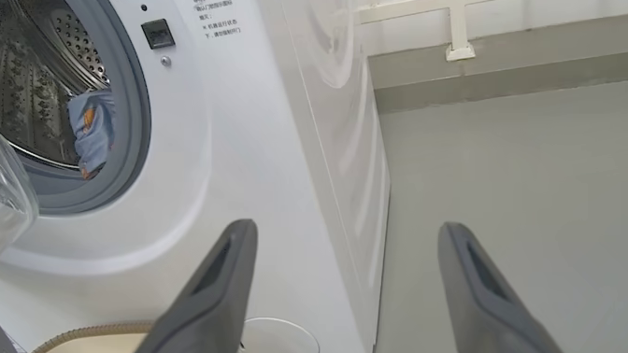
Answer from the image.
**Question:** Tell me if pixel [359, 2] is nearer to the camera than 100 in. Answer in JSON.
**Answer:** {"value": true}

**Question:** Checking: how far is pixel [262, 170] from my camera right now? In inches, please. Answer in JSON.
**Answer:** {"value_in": 15.6}

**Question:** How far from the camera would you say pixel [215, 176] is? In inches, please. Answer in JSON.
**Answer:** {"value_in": 16.2}

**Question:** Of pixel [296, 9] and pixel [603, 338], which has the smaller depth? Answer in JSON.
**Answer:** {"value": "pixel [296, 9]"}

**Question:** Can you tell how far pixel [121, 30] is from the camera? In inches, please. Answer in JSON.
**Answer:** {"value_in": 14.4}

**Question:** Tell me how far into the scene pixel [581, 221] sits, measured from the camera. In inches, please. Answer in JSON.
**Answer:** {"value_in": 26.1}

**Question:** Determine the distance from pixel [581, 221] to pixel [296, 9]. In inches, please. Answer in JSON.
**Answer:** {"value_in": 21.3}

